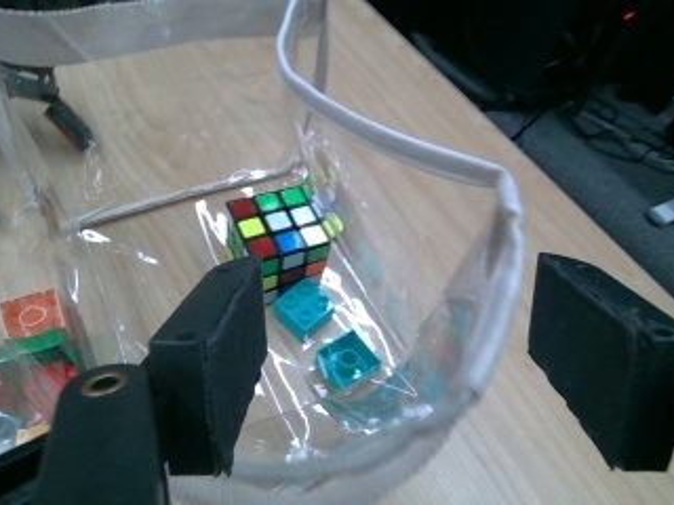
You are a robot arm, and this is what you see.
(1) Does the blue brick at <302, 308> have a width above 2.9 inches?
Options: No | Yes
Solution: No
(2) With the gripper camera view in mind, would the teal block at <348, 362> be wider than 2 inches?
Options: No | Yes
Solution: No
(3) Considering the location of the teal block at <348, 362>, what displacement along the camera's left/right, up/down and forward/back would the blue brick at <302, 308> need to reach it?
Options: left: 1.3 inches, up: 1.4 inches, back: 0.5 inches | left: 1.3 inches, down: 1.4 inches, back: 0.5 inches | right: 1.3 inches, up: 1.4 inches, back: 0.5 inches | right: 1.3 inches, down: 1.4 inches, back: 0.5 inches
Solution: right: 1.3 inches, down: 1.4 inches, back: 0.5 inches
